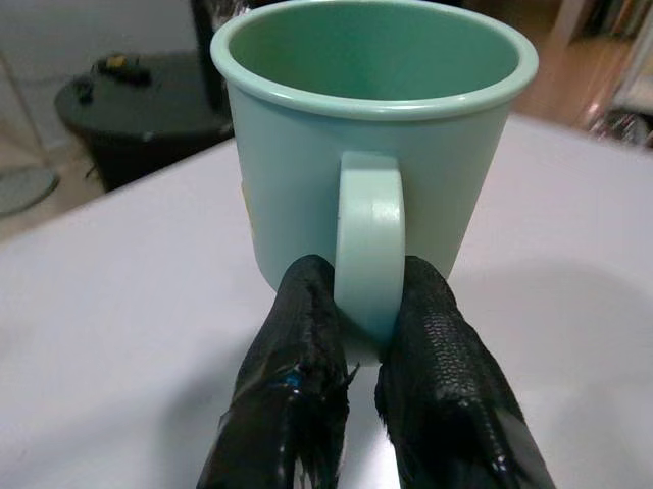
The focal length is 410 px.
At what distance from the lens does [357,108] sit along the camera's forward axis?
0.08 metres

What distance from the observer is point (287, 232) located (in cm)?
11.5

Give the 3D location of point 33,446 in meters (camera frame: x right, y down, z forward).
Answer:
(-0.122, 0.087, 0.174)

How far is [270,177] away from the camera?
10.5 cm

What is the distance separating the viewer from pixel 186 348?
20.9 centimetres

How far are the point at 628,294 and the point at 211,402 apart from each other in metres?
0.23

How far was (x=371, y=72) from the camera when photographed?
15.4 cm

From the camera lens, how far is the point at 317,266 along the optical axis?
0.279ft

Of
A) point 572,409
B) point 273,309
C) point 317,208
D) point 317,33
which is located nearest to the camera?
point 273,309

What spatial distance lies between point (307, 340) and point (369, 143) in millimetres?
42

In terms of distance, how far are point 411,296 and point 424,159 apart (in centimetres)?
3.1

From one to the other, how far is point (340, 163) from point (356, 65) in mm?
80

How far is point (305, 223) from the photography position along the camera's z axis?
4.25 inches

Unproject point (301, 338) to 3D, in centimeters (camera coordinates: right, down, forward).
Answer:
(-0.4, 1.5, 6.4)

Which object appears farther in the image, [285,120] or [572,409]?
[572,409]

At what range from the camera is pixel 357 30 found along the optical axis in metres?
0.14

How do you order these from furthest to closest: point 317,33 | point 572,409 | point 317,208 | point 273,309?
1. point 572,409
2. point 317,33
3. point 317,208
4. point 273,309

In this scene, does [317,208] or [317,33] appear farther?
[317,33]

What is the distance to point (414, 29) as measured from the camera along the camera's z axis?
139mm

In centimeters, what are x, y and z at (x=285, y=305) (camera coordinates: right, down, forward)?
(-0.7, 1.1, 7.3)

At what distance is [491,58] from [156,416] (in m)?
0.19

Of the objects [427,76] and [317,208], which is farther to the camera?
[427,76]

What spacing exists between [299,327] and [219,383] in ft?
0.48
